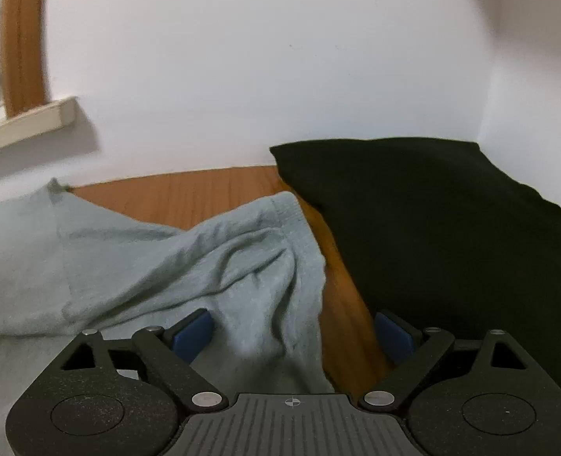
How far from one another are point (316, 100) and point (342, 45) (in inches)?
3.29

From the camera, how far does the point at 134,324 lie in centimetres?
15.0

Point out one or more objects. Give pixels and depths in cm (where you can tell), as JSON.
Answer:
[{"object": "folded black garment", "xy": [445, 217]}, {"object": "grey garment", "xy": [248, 264], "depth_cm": 18.2}]

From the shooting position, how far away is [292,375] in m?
0.126

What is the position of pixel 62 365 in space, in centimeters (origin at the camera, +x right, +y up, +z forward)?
(-6.4, -3.8, 6.0)

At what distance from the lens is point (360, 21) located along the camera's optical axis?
0.979 feet

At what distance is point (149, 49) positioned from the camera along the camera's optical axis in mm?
267

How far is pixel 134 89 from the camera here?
11.46 inches

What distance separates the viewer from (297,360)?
5.14 inches

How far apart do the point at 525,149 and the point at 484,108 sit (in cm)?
10.5

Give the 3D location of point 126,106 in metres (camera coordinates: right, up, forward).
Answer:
(-0.188, 0.151, 0.301)

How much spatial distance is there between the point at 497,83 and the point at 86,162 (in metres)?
0.661

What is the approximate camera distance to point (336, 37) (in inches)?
12.06

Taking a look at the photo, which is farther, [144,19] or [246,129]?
[246,129]

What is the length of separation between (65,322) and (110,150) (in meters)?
0.259

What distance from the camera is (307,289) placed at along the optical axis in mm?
165

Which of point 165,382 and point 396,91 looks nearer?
point 165,382

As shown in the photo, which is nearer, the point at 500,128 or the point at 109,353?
the point at 109,353
